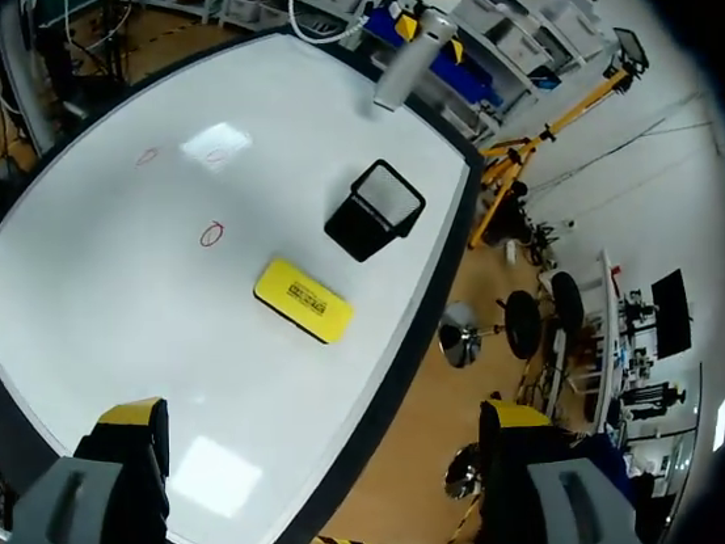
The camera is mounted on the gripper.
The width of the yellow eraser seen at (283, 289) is 5.3 cm.
